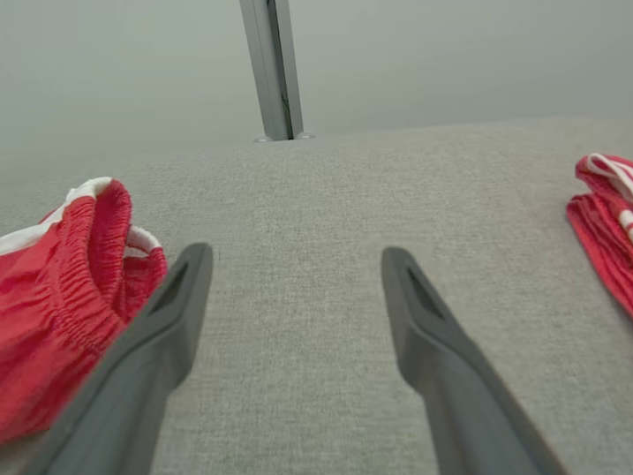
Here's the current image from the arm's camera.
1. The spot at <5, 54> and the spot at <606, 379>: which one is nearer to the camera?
The spot at <606, 379> is closer.
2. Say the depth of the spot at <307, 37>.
23.8 inches from the camera.
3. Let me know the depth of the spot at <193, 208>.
11.7 inches.
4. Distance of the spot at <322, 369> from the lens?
The camera is 7.1 inches from the spot at <322, 369>.
